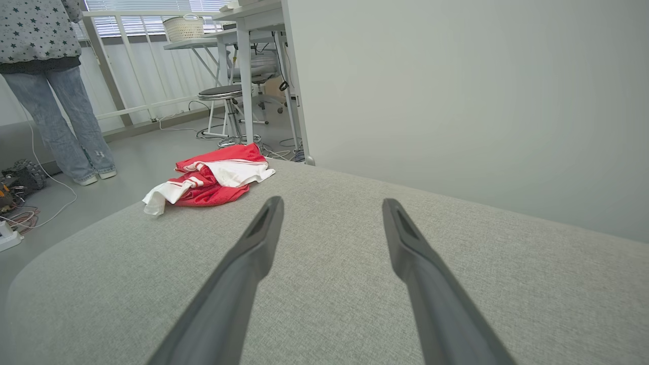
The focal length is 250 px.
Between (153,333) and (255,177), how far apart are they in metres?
0.286

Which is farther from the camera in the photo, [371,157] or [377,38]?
[371,157]

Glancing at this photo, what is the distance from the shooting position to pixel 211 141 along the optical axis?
7.115 ft

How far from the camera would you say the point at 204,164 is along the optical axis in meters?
0.445

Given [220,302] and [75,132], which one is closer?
[220,302]

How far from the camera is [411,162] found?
64.5cm

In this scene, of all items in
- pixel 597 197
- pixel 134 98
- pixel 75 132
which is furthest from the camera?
pixel 134 98

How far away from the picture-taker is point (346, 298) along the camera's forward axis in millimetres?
235

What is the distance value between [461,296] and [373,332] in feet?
0.556

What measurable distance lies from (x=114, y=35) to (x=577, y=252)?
11.058 feet

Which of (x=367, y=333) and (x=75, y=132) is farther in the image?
(x=75, y=132)

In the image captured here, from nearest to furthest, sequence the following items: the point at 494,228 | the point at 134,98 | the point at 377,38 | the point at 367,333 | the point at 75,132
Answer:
the point at 367,333 < the point at 494,228 < the point at 377,38 < the point at 75,132 < the point at 134,98

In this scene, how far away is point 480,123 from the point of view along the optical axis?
503 millimetres

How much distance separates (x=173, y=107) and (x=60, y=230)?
2.053 metres

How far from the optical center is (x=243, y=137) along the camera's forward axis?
67.84 inches

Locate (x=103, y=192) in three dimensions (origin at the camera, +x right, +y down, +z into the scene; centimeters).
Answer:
(-138.0, 7.5, 151.2)

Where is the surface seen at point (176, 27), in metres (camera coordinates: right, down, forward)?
(-1.127, -1.173, 1.858)

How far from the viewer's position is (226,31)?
1.571 meters

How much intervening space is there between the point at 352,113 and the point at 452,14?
32.0 centimetres

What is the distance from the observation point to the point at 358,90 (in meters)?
0.662

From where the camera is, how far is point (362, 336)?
0.203 meters

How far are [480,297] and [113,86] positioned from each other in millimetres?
3260

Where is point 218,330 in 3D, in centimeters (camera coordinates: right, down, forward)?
(-2.5, 3.5, 5.7)
